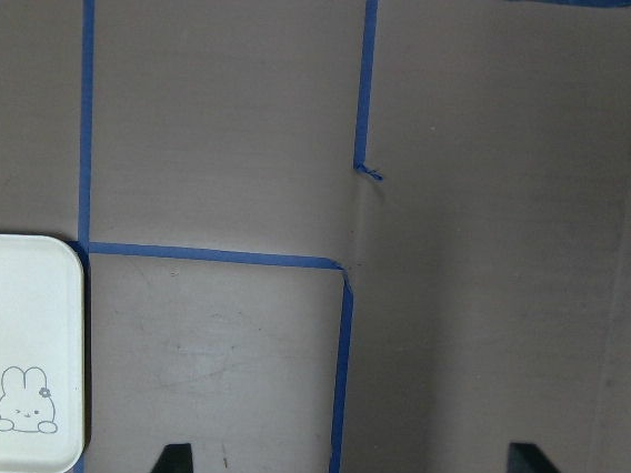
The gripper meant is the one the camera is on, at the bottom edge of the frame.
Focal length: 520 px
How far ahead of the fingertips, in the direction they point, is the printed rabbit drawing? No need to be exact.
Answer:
31 centimetres.
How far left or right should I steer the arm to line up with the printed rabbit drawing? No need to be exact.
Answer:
28 centimetres left.
